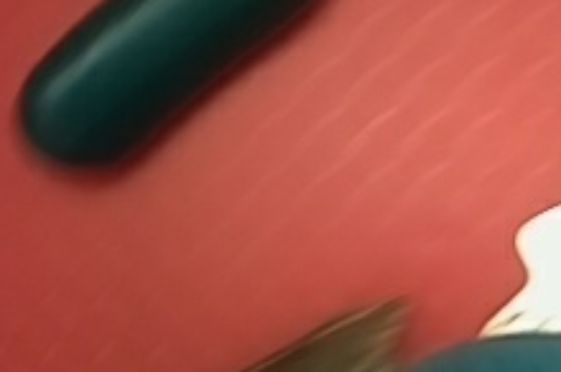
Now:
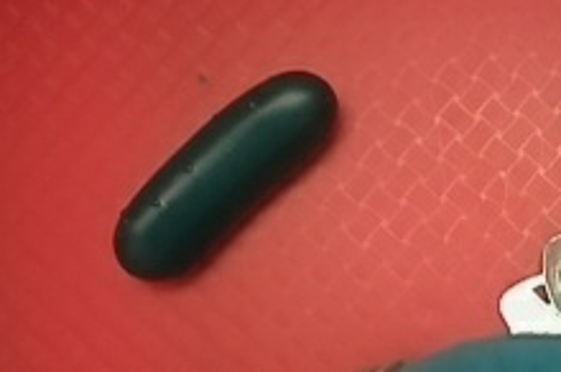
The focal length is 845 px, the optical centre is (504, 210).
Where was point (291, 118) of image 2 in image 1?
out of view
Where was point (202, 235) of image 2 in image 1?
[140, 111]
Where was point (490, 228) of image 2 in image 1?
[524, 131]
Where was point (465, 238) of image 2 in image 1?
[490, 142]
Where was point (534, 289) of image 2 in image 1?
out of view
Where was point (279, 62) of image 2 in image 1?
out of view
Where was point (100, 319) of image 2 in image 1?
out of view
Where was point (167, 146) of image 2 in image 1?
out of view
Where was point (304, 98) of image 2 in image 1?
out of view
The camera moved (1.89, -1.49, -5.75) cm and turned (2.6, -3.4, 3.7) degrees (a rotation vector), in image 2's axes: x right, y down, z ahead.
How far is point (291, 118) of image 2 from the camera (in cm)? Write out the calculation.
Match in image 1: out of view, so can't triangulate
Depth by eye: about 23.0 cm
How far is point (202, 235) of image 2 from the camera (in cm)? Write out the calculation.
Match in image 1: (140, 111)
Lens distortion: small
Without the rotation = (140, 111) rotated by (-2.6, 3.4, -3.7) degrees = (195, 173)
Disparity in y = 173 - 235 = -62 px
Pixels from centre = 173 - 210 = -37 px
Depth = (focal length * move down - pixels from centre * move ahead) / disparity = (845 * (-1.49) - (-37) * (-5.75)) / (-62) = (-1259.05 - 212.75) / (-62) = -1471.8 / (-62) = 23.7 cm
